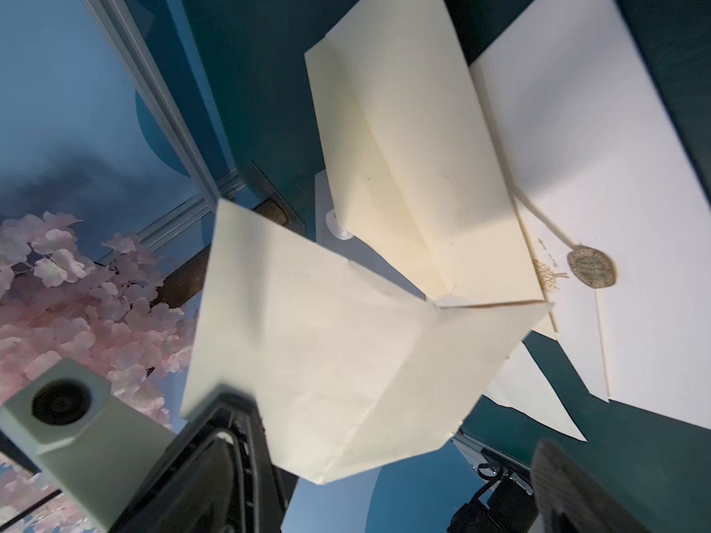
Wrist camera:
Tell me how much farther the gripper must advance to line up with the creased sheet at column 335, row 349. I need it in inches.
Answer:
Estimated 0.9 in.
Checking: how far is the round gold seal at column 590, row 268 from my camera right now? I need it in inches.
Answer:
Around 6.9 in.
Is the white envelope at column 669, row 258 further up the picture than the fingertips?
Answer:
Yes.
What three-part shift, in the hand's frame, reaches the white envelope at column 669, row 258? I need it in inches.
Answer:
Roughly 4.9 in to the right, 1.2 in up and 2.7 in forward.
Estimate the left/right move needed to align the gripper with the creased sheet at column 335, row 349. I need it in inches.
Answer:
Something like 0.5 in to the left.
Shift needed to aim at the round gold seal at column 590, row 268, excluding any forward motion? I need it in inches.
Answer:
4.4 in to the right and 0.5 in up should do it.
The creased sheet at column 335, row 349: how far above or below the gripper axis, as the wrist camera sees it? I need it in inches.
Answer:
I'd say 0.8 in up.
